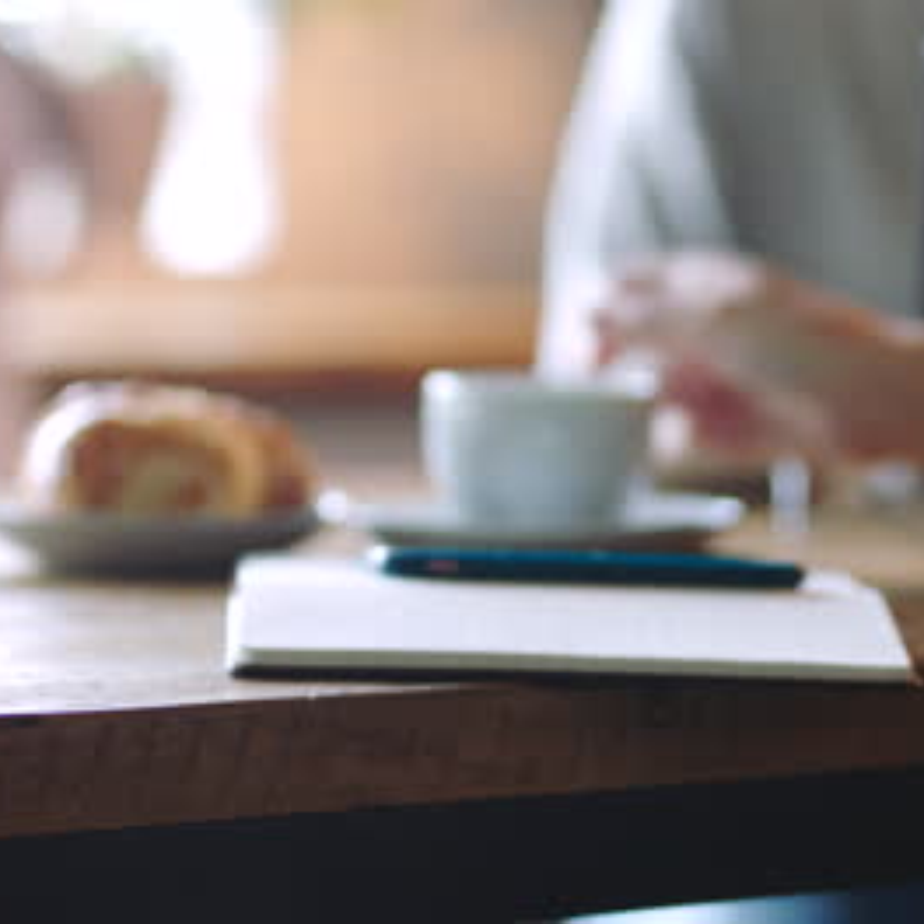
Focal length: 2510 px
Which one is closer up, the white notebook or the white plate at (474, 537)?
The white notebook.

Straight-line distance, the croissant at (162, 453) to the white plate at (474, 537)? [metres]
0.12 m.

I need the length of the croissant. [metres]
0.11 m.

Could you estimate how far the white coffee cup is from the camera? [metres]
0.93 m.

